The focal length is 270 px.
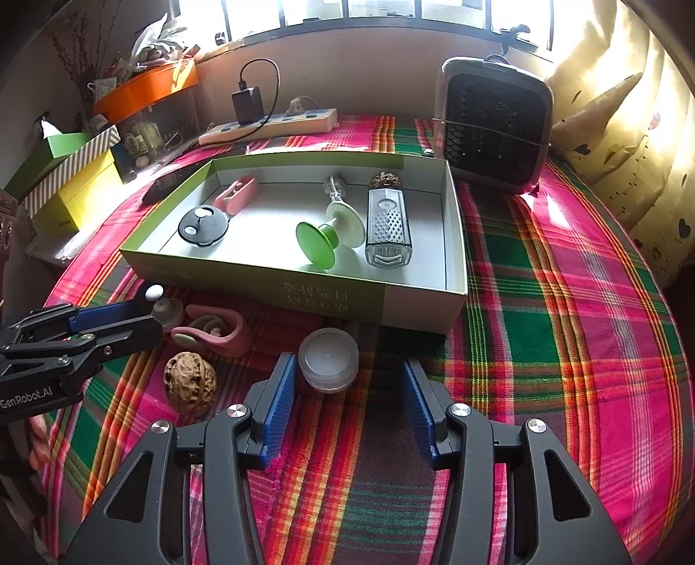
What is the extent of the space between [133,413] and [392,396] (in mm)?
153

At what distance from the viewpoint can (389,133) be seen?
0.351 metres

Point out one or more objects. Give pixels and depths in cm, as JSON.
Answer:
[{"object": "black domed disc", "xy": [203, 226], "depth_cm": 18.8}, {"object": "pink curved earhook", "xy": [216, 332], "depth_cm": 12.7}, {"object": "walnut", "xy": [190, 383], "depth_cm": 10.3}, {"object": "shallow cardboard tray", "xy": [303, 291], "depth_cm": 13.3}, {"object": "pink clip", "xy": [236, 191], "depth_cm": 22.9}, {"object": "black grilled heater", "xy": [495, 121], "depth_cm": 17.6}]

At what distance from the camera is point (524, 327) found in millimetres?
134

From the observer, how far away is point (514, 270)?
6.40 inches

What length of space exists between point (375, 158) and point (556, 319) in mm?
190

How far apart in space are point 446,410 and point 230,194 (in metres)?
0.241

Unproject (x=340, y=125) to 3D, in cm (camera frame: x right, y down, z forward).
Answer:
(-0.8, -27.9, 39.0)

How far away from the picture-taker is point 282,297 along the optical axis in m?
0.142

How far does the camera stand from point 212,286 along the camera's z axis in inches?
5.95

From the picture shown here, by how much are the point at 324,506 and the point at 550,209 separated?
31.8 cm

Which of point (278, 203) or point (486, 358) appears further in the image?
point (278, 203)

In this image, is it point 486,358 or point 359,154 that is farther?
point 359,154

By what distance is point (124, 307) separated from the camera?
0.140 m

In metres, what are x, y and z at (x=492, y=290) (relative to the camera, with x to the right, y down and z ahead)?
(0.094, -0.001, 0.154)

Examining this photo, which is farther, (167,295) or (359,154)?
(359,154)

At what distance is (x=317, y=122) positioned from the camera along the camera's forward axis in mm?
353

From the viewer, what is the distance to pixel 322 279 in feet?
0.399
